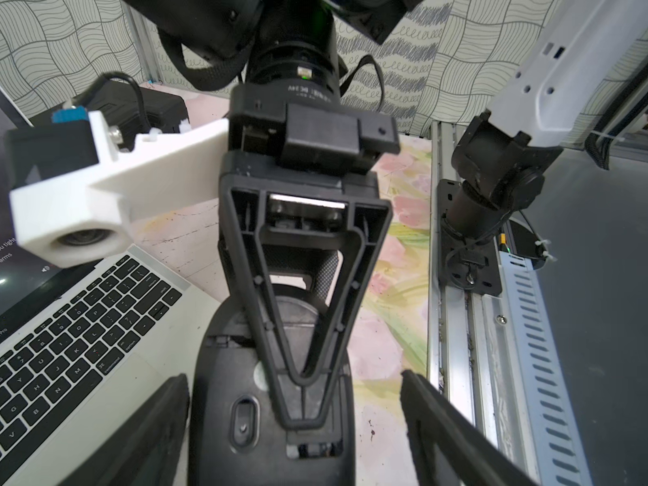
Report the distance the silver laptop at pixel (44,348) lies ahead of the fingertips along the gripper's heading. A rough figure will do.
13 centimeters

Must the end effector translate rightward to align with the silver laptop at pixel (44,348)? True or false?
False

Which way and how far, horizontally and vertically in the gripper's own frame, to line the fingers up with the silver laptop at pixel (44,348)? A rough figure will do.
25 centimeters left; 13 centimeters down

